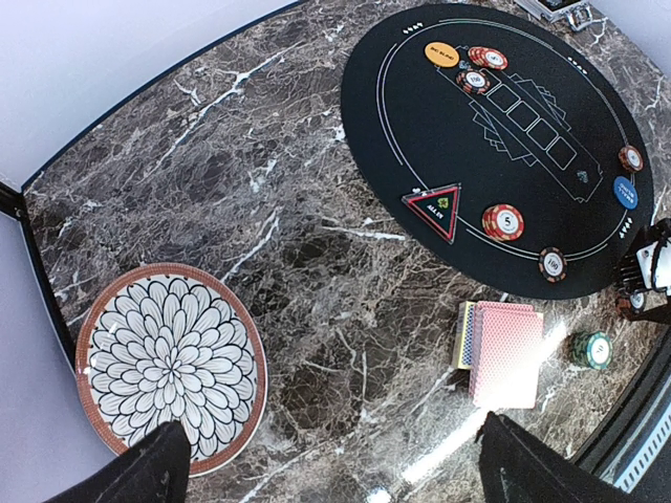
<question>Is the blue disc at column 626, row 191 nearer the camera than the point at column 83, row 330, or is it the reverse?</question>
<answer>the point at column 83, row 330</answer>
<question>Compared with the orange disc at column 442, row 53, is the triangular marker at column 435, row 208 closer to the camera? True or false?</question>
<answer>true</answer>
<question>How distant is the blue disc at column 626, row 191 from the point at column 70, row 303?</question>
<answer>about 73.0cm</answer>
